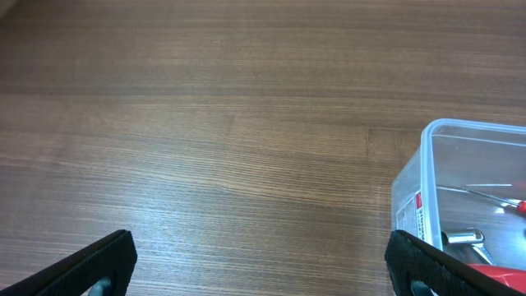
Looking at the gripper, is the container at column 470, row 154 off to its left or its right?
Right.
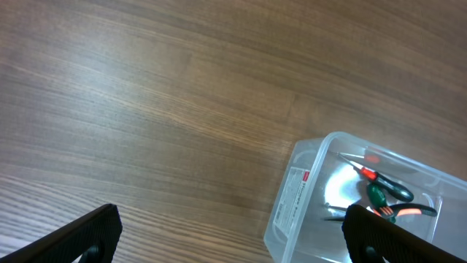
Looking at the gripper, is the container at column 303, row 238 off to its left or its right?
Right.
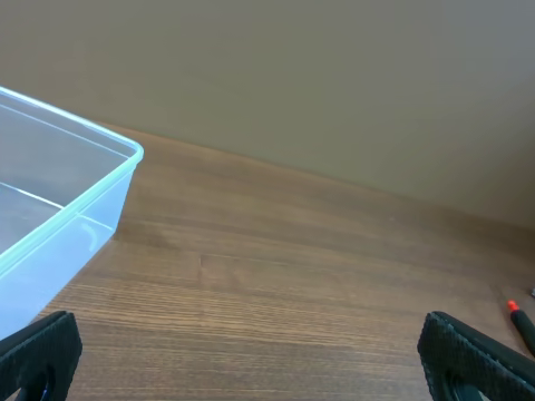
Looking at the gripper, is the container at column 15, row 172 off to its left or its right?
Left.
